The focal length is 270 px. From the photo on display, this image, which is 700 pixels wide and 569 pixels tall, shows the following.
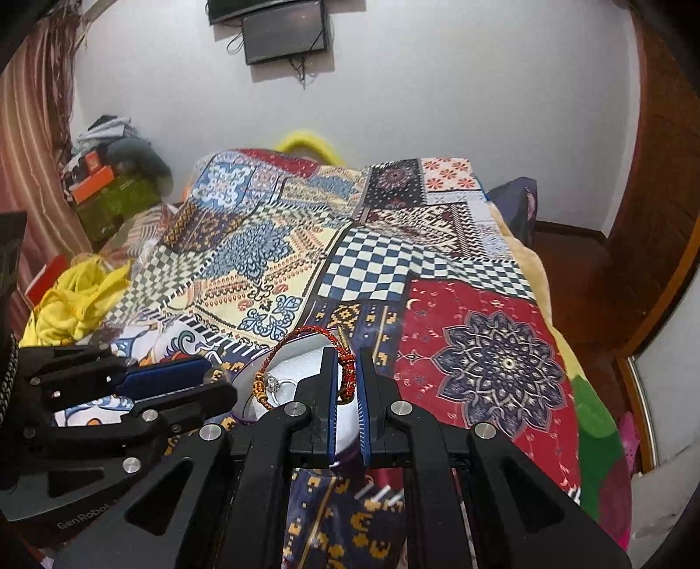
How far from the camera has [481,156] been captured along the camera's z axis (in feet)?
3.749

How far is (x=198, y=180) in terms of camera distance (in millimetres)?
529

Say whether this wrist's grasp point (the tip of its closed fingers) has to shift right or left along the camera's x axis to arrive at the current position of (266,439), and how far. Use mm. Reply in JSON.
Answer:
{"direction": "left", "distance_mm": 22}

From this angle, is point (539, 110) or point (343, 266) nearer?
point (343, 266)

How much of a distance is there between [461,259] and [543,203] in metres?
1.454

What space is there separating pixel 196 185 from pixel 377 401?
621 millimetres

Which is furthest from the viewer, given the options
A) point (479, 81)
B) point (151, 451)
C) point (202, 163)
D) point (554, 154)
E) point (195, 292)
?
point (554, 154)

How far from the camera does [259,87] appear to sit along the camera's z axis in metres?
1.018

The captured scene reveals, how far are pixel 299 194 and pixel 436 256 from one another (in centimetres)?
33.0

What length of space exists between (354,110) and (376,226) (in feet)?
3.144

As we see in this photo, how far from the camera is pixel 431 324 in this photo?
0.220 meters

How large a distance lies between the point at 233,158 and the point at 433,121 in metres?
0.990

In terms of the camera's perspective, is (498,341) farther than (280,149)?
No

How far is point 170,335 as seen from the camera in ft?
0.709

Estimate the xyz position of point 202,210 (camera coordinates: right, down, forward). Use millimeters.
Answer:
(-300, -170, 510)

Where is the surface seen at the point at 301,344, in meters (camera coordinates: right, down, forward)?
(-0.030, 0.040, 0.195)

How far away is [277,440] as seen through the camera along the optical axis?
0.208 ft

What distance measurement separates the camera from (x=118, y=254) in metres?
0.771

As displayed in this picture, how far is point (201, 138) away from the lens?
3.970 ft

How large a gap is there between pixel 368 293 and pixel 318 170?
52.7 cm

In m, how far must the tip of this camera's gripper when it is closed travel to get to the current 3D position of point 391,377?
0.078

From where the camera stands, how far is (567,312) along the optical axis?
93.3cm

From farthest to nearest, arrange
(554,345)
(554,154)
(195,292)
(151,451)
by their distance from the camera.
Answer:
(554,154) > (195,292) > (554,345) > (151,451)

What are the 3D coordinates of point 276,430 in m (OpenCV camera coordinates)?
(-0.018, 0.039, 0.067)

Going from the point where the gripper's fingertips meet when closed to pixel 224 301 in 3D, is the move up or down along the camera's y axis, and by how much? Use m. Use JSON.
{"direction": "up", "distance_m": 0.024}

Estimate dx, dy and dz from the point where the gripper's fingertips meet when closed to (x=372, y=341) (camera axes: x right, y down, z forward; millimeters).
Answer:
(24, 6, 91)

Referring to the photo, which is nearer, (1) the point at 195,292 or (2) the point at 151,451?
(2) the point at 151,451
